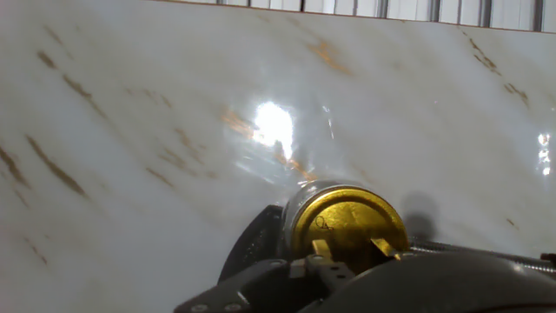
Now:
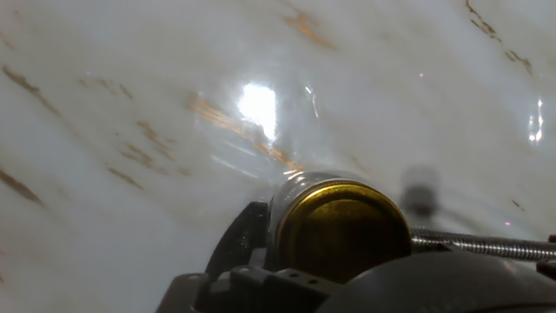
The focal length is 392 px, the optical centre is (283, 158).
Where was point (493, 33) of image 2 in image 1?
[493, 67]
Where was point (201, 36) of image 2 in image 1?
[234, 58]
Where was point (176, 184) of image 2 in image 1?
[203, 185]
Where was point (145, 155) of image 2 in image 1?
[178, 157]
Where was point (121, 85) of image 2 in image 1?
[162, 96]
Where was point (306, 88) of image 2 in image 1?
[323, 107]
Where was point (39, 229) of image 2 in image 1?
[82, 217]
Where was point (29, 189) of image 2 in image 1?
[75, 182]
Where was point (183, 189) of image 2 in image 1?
[209, 189]
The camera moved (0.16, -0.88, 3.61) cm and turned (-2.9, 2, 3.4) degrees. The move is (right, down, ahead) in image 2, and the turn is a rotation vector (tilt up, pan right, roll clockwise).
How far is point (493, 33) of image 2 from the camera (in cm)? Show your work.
Same point in image 1: (493, 67)
Lens distortion: small
Without the rotation = (493, 67) rotated by (2.9, -2, -3.4) degrees = (472, 36)
Shift in x = 472 - 493 = -21 px
Pixels from centre = 472 - 283 = 189 px
Depth = (focal length * move right - pixels from centre * move ahead) / shift = (392 * 0.16 - 189 * 3.61) / (-21) = (62.72 - 682.29) / (-21) = -619.57 / (-21) = 29.5 cm
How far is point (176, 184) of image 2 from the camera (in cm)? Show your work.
Same point in image 1: (203, 185)
Lens distortion: small
Without the rotation = (203, 185) rotated by (2.9, -2, -3.4) degrees = (190, 170)
Shift in x = 190 - 176 = 14 px
Pixels from centre = 190 - 283 = -93 px
Depth = (focal length * move right - pixels from centre * move ahead) / shift = (392 * 0.16 - (-93) * 3.61) / 14 = (62.72 - (-335.73)) / 14 = 398.45 / 14 = 28.5 cm
